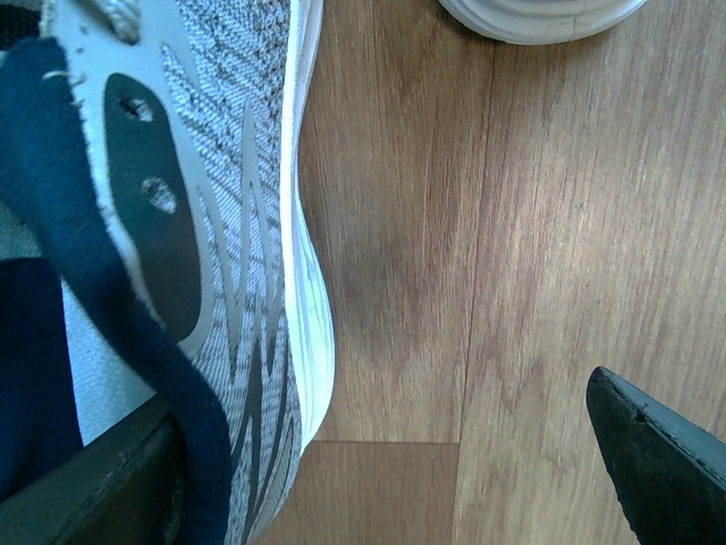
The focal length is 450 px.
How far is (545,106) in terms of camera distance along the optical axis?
0.153 metres

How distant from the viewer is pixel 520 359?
17.9 centimetres

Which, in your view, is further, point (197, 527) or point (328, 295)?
point (328, 295)

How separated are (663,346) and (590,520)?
0.280 feet

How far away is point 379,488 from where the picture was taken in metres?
0.195

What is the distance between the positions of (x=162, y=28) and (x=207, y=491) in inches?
3.00

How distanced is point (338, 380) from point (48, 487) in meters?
0.123

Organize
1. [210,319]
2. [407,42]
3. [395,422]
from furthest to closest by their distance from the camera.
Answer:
[395,422], [407,42], [210,319]

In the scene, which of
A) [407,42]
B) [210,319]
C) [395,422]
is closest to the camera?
[210,319]

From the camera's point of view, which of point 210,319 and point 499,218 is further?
point 499,218

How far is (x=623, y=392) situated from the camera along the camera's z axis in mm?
87

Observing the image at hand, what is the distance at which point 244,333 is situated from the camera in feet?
0.279

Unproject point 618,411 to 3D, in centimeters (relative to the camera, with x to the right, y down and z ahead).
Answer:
(5.0, 2.6, 8.7)

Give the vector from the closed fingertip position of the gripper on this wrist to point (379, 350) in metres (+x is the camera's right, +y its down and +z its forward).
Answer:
(-0.002, 0.006, 0.076)

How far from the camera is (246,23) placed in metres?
0.091

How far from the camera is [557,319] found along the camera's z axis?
0.573 feet

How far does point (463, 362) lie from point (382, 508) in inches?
3.01

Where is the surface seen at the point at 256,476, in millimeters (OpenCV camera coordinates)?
(-22, 41, 94)

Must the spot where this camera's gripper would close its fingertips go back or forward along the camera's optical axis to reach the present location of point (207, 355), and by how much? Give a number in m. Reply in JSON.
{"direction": "back", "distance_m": 0.030}

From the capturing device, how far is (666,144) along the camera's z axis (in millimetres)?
158

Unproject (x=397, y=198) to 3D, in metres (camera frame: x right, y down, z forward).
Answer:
(0.012, -0.028, 0.160)

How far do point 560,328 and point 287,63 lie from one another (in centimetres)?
13.7

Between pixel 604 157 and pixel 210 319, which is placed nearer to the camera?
pixel 210 319

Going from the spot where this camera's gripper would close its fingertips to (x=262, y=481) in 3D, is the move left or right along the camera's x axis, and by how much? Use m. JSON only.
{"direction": "left", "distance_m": 0.030}

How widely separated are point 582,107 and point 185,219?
0.468 feet

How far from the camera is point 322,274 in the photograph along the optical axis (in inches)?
6.58

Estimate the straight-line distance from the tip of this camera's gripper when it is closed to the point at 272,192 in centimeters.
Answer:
5.0
